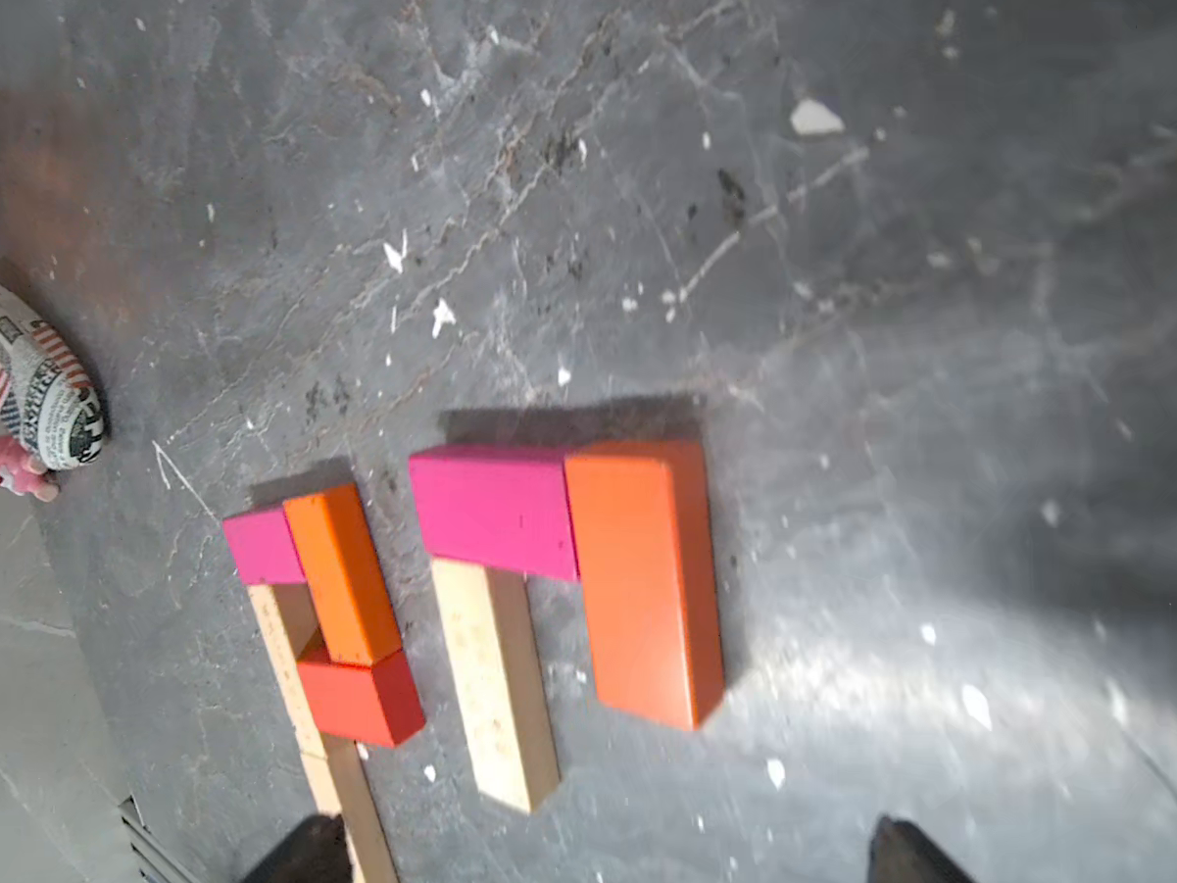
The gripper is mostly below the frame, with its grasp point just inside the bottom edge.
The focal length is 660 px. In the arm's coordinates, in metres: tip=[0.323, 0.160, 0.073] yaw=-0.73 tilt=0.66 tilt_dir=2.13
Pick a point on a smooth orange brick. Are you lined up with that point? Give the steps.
Smooth orange brick: pixel (635, 486)
Going straight down, the gripper lands at: (803, 643)
Offset right in the image ≈ -0.034 m
Offset up in the image ≈ 0.032 m
Image right, in the arm's axes = (cos(yaw), sin(yaw)) = (cos(-0.73), sin(-0.73)) = (0.745, -0.667)
Image up, in the arm's axes = (-sin(yaw), cos(yaw)) = (0.667, 0.745)
Move = offset right × image right + offset up × image up = -0.034 × (0.745, -0.667) + 0.032 × (0.667, 0.745) = (-0.004, 0.047) m
Target = tip + move = (0.323, 0.160) + (-0.004, 0.047) = (0.319, 0.207) m
Distance to move = √((-0.004)² + 0.047²) = 0.047 m
Lined up (within 0.02 m)? 0.047 ≥ 0.02, so no
